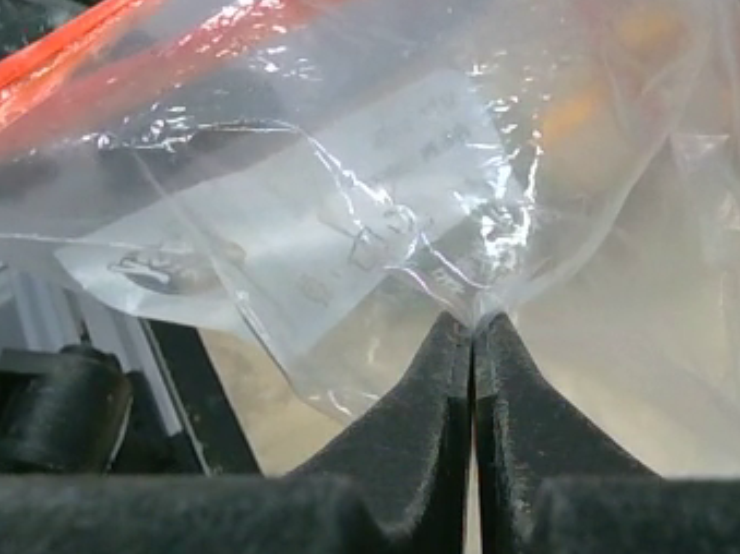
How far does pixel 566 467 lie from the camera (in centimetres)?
8.1

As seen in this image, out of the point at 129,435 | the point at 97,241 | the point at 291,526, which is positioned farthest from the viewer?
the point at 129,435

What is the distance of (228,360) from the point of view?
25.90 inches

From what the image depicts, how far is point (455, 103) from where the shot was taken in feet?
0.604

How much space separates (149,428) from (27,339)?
17.1 cm

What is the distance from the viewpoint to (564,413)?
0.314ft

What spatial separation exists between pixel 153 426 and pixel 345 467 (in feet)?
1.903

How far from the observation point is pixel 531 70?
192 mm

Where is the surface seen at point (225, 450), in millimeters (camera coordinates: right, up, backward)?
(-97, -119, -614)

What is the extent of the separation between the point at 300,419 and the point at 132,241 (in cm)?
45.3

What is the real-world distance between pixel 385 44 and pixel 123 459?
43.3 cm

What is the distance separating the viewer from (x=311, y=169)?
0.174m

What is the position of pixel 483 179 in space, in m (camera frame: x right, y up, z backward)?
(0.024, 0.020, -0.178)

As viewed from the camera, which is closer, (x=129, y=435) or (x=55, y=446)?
(x=55, y=446)

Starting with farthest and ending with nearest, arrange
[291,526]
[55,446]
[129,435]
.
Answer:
[129,435] → [55,446] → [291,526]

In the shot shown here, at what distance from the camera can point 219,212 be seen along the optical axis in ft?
0.553

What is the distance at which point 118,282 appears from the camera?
6.48 inches

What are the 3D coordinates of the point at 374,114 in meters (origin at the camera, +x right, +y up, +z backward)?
(0.001, 0.034, -0.180)

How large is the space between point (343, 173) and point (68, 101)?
53 millimetres

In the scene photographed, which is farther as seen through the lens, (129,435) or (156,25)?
(129,435)

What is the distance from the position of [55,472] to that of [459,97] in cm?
37.9

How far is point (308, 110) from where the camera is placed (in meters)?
0.177
